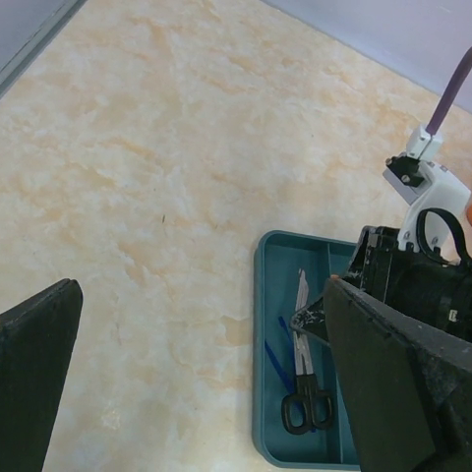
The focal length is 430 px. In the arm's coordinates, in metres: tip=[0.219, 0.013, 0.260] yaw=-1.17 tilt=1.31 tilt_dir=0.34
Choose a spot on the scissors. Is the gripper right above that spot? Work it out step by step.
Scissors: pixel (311, 398)
Where the gripper would land: (131, 376)
Gap right in the image ~ 0.160 m
Gap up in the image ~ -0.017 m
Image right, in the arm's axes = (cos(yaw), sin(yaw)) = (cos(-1.17), sin(-1.17)) = (0.390, -0.921)
Image up, in the arm's axes = (-sin(yaw), cos(yaw)) = (0.921, 0.390)
Move = gap right * image right + gap up * image up = 0.160 * (0.390, -0.921) + (-0.017) * (0.921, 0.390) = (0.047, -0.154) m
New position = tip + move = (0.219, 0.013) + (0.047, -0.154) = (0.266, -0.141) m
Length of the move = sqrt(0.047**2 + (-0.154)**2) = 0.161 m
Lined up (within 0.02 m)? 0.161 >= 0.02, so no
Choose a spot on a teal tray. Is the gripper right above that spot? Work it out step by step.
Teal tray: pixel (320, 449)
Where the gripper would land: (131, 376)
Gap right in the image ~ 0.174 m
Gap up in the image ~ -0.059 m
Image right, in the arm's axes = (cos(yaw), sin(yaw)) = (cos(-1.17), sin(-1.17)) = (0.390, -0.921)
Image up, in the arm's axes = (-sin(yaw), cos(yaw)) = (0.921, 0.390)
Move = gap right * image right + gap up * image up = 0.174 * (0.390, -0.921) + (-0.059) * (0.921, 0.390) = (0.014, -0.183) m
New position = tip + move = (0.219, 0.013) + (0.014, -0.183) = (0.233, -0.170) m
Length of the move = sqrt(0.014**2 + (-0.183)**2) = 0.184 m
Lined up (within 0.02 m)? 0.184 >= 0.02, so no
